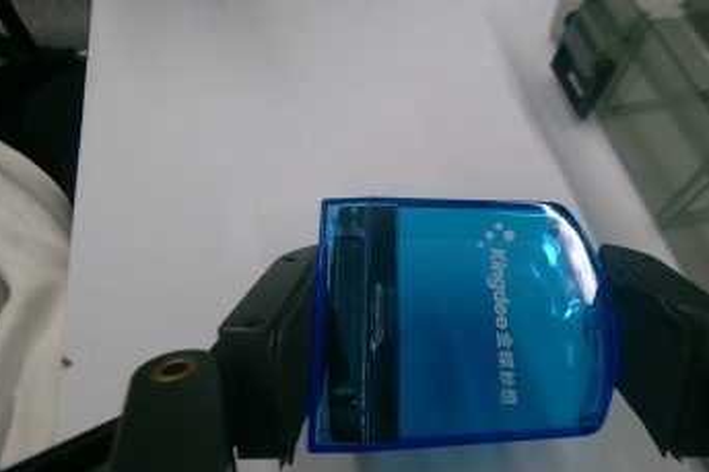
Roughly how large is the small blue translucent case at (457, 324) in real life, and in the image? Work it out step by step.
True size ≈ 5.2 cm
Edge pixels: (316, 324), (615, 324)
Size in pixels = 615 − 316 = 299 px
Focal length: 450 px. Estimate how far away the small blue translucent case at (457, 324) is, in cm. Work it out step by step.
Distance = focal length × true size / size in pixels = 450 × 5.2 / 299 = 7.8 cm
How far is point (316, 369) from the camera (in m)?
0.07
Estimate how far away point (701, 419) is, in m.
0.07
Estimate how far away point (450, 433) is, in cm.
7.1
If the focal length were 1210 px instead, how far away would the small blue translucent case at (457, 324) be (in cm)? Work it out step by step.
Distance = focal length × true size / size in pixels = 1210 × 5.2 / 299 = 21.0 cm
